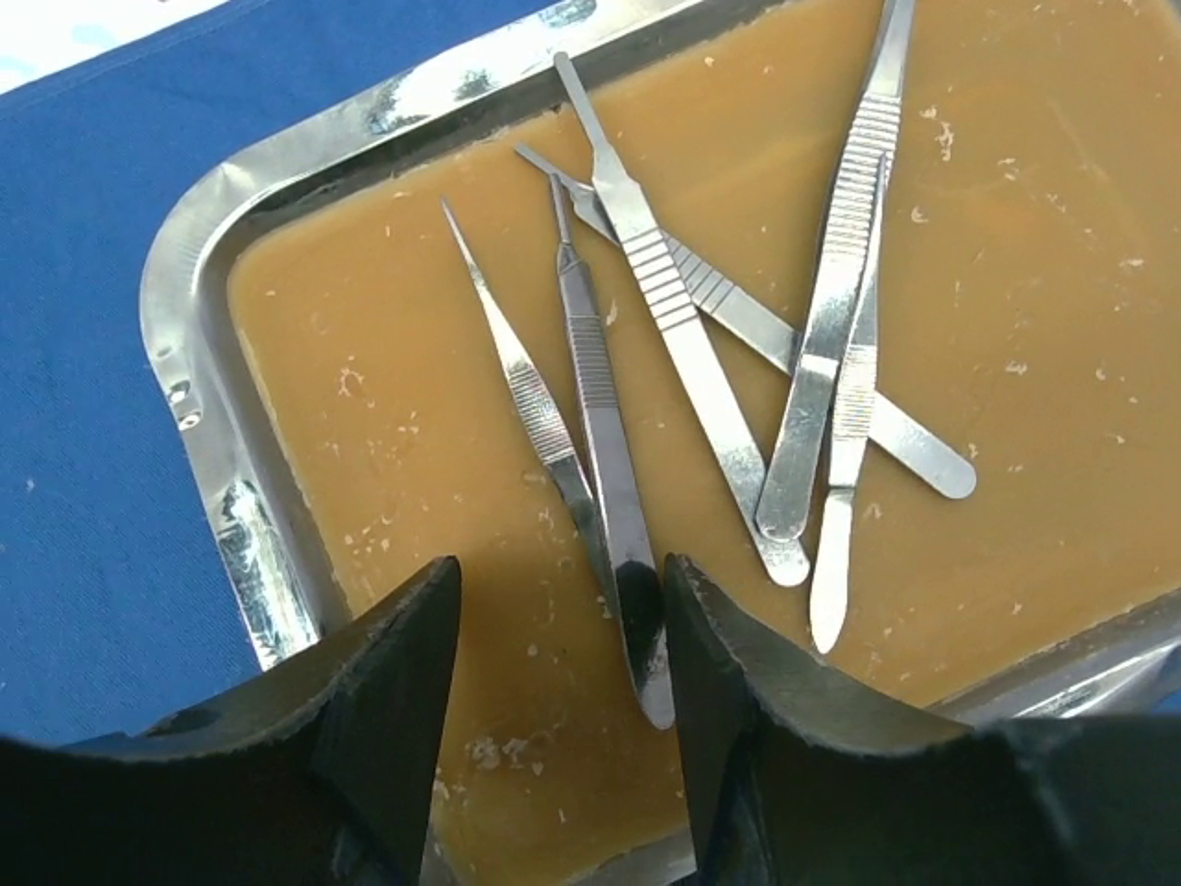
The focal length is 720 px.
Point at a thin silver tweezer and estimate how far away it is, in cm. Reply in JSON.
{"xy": [715, 294], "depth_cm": 15.8}
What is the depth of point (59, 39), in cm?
18.6
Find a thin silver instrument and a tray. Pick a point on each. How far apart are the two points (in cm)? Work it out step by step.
Thin silver instrument: at (703, 377), depth ≈ 15.2 cm
Tray: at (486, 83), depth ≈ 16.1 cm
Difference across the image ≈ 8.2 cm
Depth difference = 16.1 - 15.2 = 0.9 cm
Total distance = √(difference across the image² + depth difference²) = √(8.2² + 0.9²) = 8.2 cm
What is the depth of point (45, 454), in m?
0.165
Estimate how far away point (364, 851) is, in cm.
8.5
